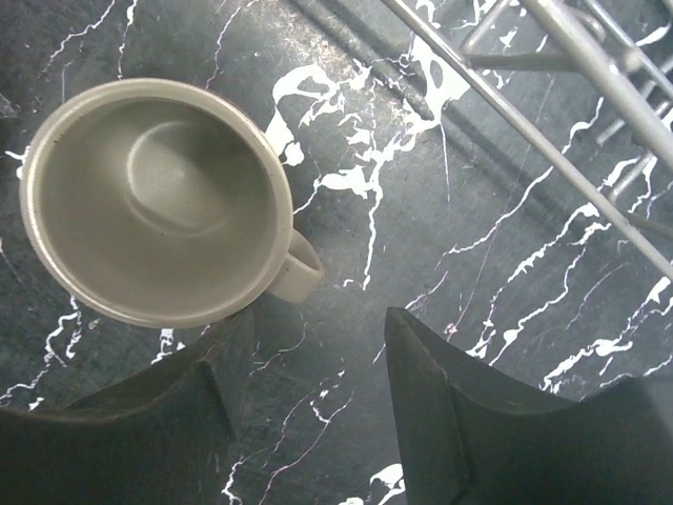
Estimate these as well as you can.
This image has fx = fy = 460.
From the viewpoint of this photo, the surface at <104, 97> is 4.2 inches away.
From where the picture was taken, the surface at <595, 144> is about 7.5 inches away.
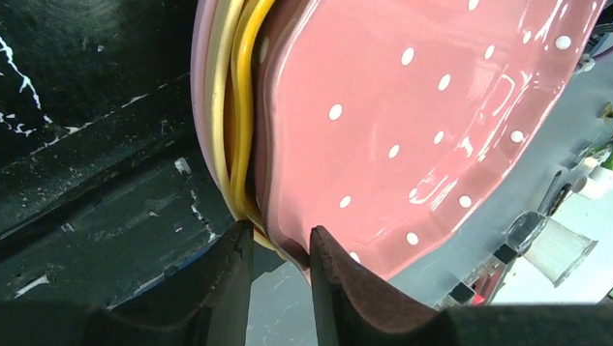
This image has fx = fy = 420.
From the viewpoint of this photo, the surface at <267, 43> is 3.9 inches away.
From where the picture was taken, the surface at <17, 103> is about 4.7 inches away.
